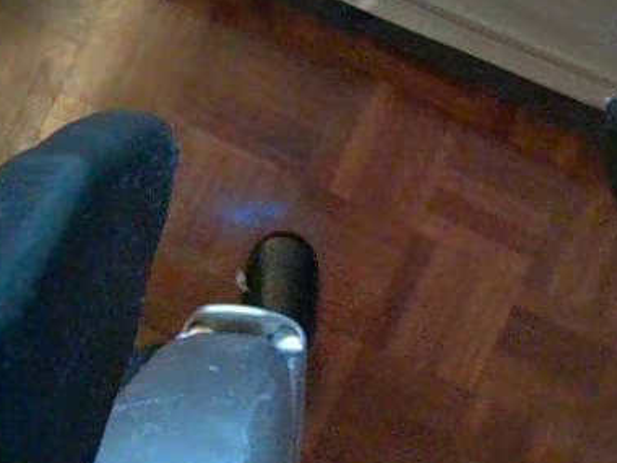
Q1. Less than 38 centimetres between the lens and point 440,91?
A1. no

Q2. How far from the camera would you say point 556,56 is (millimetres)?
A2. 552 millimetres.

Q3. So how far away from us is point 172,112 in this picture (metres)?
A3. Approximately 0.670 metres.

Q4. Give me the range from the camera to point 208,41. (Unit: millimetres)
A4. 655 millimetres.

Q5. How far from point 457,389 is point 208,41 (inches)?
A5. Around 17.3 inches, point to point.

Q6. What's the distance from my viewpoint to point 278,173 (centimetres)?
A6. Looks like 67.1 centimetres.

